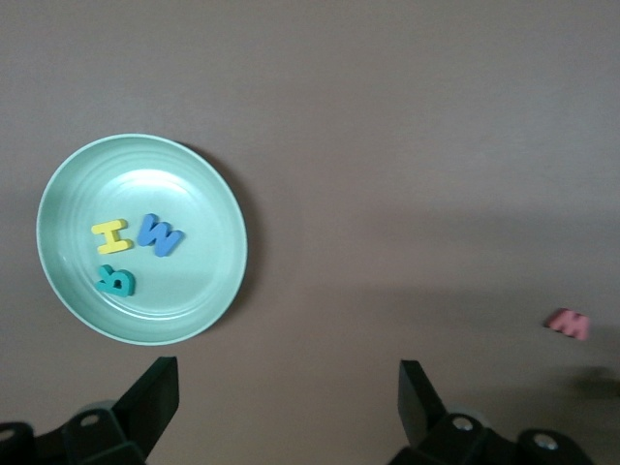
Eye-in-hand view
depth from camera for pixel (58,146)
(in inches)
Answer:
14.3
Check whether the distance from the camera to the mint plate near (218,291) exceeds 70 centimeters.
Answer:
Nope
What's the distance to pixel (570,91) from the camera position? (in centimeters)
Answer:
33.5
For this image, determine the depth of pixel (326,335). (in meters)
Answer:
0.382
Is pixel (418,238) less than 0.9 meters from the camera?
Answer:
Yep
